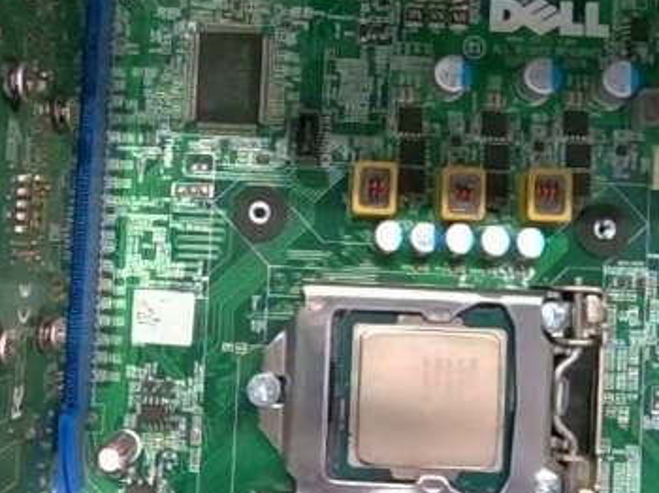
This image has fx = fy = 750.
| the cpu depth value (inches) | 6 |
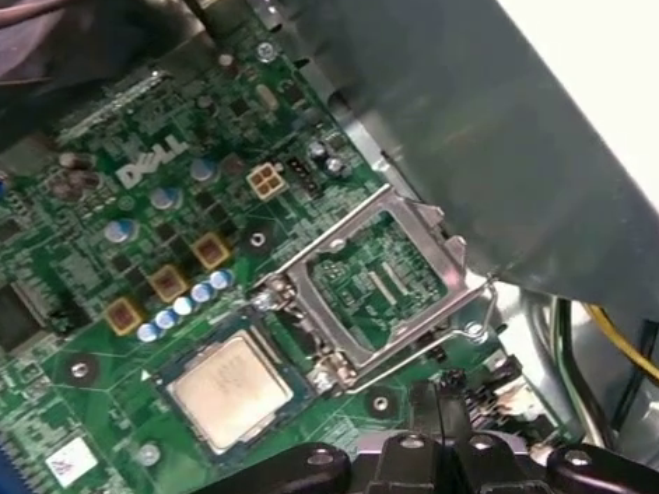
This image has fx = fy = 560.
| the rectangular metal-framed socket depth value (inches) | 8 |
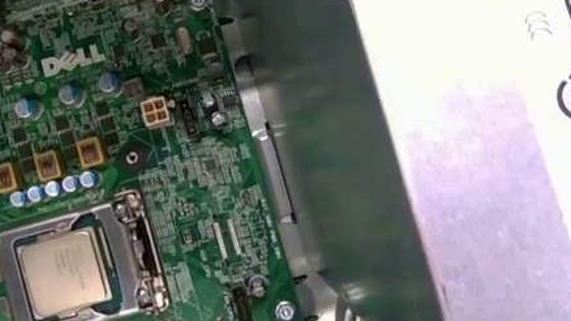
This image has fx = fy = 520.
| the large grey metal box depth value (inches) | 3 |
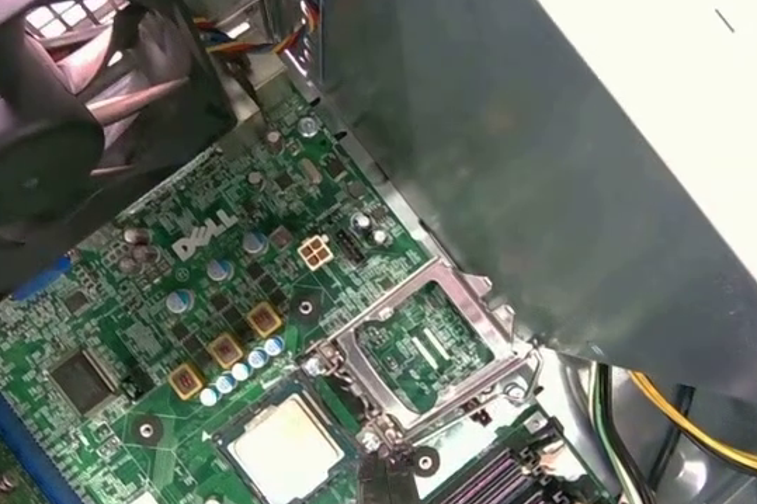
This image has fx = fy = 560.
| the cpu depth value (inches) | 8 |
